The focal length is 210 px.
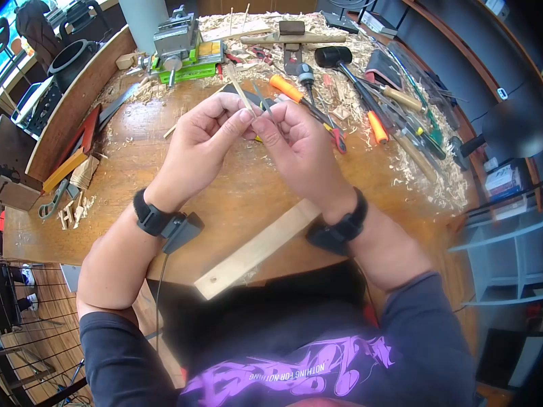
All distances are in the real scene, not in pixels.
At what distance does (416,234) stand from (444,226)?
4.90 inches

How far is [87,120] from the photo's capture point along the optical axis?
12.96 inches

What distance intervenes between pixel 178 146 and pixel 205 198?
0.135 metres

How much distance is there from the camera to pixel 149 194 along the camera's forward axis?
0.721ft

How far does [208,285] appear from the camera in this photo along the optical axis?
0.906ft

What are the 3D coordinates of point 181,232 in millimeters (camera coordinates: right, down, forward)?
(-119, 39, 258)

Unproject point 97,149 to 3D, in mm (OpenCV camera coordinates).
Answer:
(-377, -121, 328)

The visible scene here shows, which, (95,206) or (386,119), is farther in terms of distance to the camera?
(386,119)

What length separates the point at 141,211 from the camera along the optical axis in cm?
21.9

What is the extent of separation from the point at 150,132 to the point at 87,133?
160mm

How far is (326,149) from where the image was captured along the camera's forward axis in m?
0.236

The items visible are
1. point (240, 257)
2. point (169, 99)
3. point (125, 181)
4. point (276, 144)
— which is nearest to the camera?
point (276, 144)

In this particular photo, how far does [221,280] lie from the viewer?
279 millimetres

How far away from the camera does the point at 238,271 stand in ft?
0.932

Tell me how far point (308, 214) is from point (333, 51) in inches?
16.03

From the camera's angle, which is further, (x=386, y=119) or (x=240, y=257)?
(x=386, y=119)

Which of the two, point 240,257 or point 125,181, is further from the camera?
point 125,181

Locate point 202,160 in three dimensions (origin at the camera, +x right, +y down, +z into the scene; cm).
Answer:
(-7.4, -4.7, 21.5)

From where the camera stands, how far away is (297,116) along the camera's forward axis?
226 mm

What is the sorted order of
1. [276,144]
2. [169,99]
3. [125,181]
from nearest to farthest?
[276,144], [125,181], [169,99]

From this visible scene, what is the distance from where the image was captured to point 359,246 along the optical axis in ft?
0.944

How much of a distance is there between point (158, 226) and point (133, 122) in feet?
0.928

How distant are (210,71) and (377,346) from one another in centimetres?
63.1
